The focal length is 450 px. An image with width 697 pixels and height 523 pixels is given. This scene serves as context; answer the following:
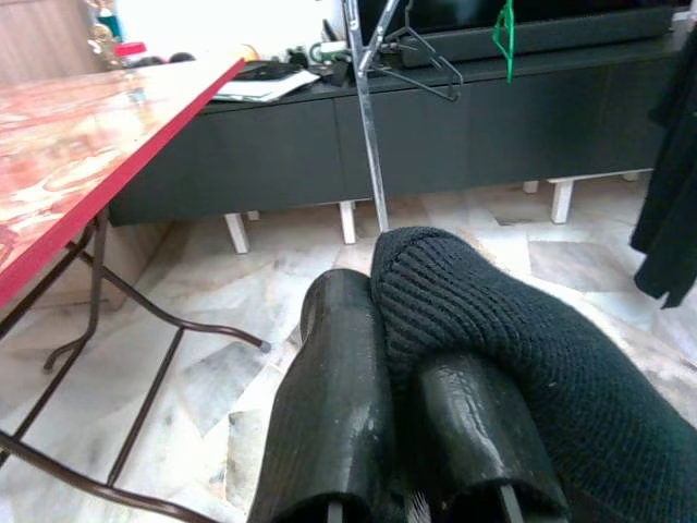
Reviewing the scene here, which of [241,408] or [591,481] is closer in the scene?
[591,481]

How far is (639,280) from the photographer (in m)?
1.03

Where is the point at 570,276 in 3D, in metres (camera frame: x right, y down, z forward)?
(0.642, 0.035, 1.321)

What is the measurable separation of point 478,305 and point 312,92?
1.25 metres

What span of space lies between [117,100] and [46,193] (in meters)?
0.35

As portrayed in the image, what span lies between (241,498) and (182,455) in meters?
0.18

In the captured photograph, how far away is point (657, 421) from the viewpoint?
0.07 m

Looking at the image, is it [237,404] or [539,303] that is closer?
[539,303]

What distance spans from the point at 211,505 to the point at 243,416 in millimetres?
200

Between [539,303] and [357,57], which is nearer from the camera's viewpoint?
[539,303]

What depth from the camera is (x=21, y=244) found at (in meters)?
0.32

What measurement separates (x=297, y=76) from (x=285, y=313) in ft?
2.23

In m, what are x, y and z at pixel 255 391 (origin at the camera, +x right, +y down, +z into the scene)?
(-0.245, 0.316, 1.104)

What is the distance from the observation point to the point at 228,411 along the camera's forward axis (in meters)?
1.06

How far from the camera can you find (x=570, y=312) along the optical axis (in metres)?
0.07

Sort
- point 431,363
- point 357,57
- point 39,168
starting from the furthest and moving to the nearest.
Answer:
point 357,57
point 39,168
point 431,363

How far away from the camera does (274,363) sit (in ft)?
3.84

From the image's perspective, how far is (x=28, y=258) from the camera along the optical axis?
322 mm

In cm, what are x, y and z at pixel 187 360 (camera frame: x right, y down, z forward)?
(-45.5, 26.2, 121.6)

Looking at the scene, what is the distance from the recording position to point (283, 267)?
1.53m

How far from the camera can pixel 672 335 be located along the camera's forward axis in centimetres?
110.0

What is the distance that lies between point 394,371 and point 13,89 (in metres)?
1.09

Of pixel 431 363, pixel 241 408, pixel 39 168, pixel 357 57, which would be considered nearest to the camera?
pixel 431 363
